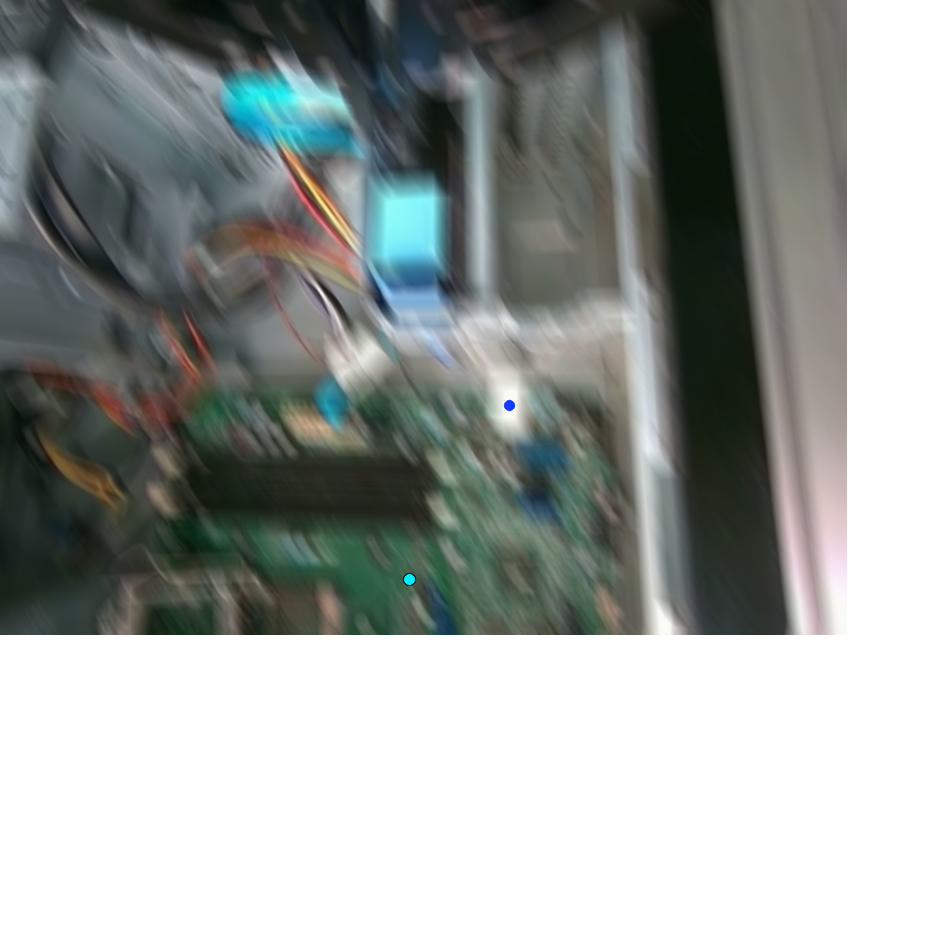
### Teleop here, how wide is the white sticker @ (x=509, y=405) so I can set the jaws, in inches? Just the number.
0.5

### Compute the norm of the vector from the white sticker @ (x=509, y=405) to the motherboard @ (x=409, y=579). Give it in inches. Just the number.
4.6

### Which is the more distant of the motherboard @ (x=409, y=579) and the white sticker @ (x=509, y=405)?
motherboard

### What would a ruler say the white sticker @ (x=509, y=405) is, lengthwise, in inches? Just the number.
0.9

